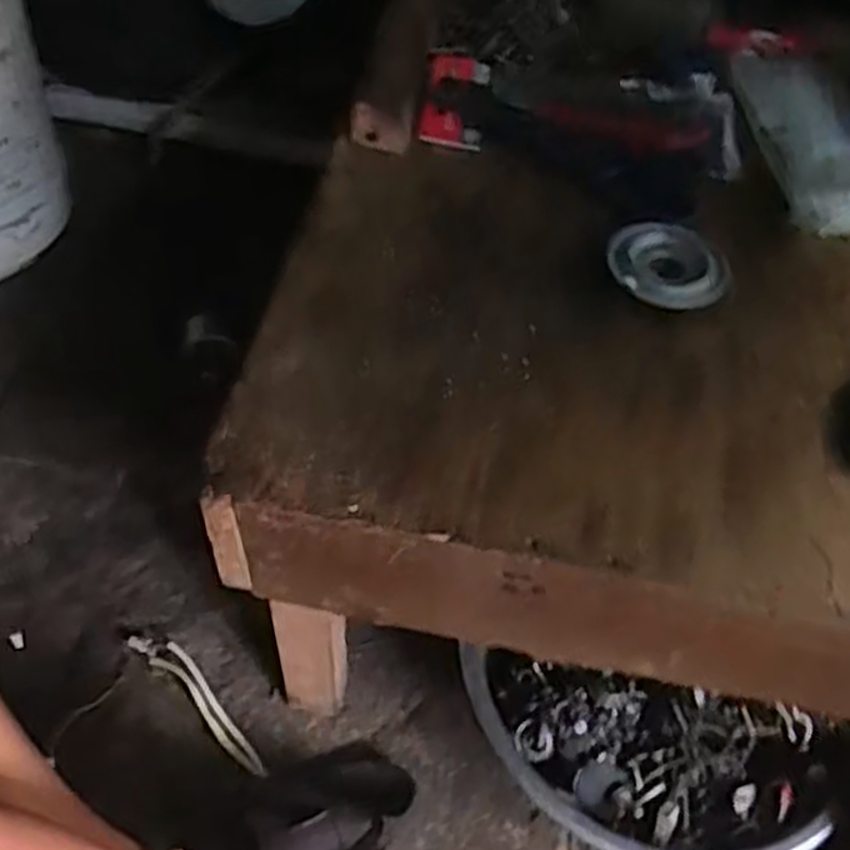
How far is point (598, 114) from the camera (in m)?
0.644
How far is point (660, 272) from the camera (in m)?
0.555
